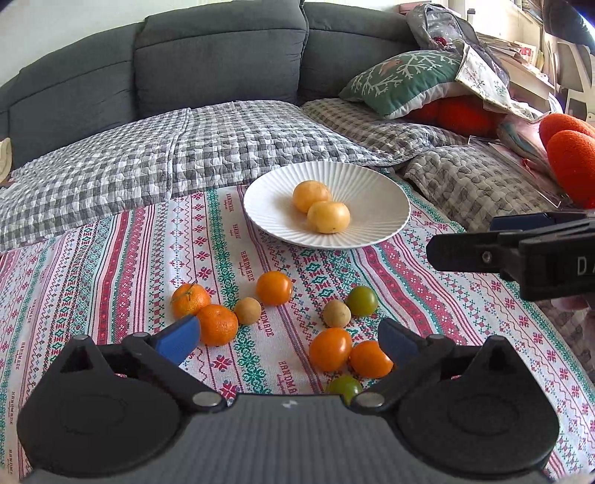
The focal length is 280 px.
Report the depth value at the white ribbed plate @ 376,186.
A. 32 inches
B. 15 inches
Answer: B
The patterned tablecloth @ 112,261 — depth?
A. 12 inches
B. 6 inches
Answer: A
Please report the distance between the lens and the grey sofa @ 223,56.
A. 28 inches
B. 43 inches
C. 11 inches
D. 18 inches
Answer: A
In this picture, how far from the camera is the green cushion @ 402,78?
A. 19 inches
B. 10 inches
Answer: A
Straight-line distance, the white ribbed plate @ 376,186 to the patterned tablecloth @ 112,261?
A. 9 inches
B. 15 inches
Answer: B
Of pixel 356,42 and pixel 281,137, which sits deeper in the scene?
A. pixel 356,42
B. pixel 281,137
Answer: A
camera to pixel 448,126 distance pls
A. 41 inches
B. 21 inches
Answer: B
